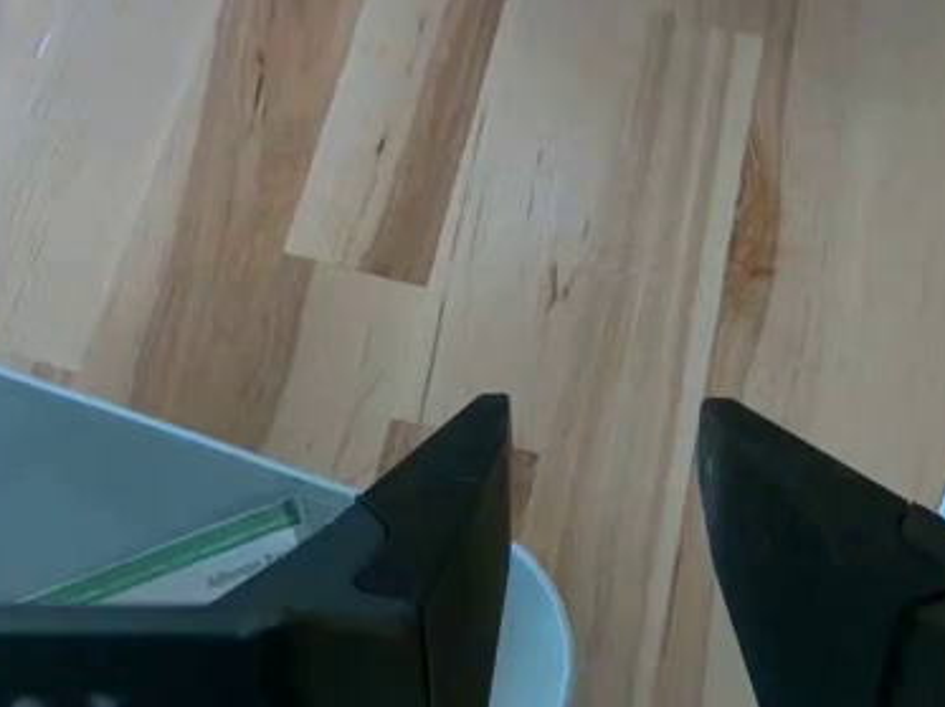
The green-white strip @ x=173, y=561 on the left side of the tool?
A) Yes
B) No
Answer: A) Yes
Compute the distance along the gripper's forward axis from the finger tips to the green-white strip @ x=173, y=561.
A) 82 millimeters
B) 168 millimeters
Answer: A) 82 millimeters
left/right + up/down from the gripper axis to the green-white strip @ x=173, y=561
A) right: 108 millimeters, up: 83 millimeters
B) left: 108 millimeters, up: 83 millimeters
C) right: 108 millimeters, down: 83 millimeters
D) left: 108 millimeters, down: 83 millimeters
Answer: D) left: 108 millimeters, down: 83 millimeters
